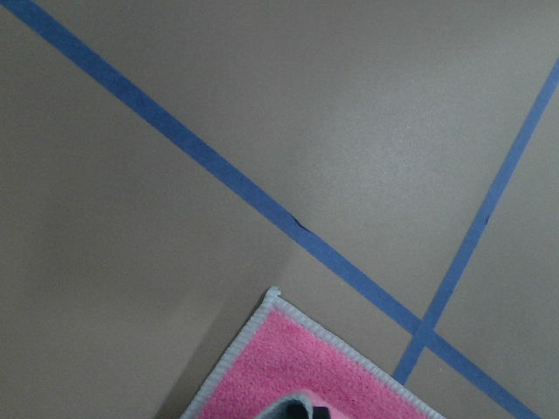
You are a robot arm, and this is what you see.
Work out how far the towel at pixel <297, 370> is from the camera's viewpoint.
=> roughly 20.8 centimetres
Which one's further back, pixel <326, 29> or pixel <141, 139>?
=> pixel <326, 29>
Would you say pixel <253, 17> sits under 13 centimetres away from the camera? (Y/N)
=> N
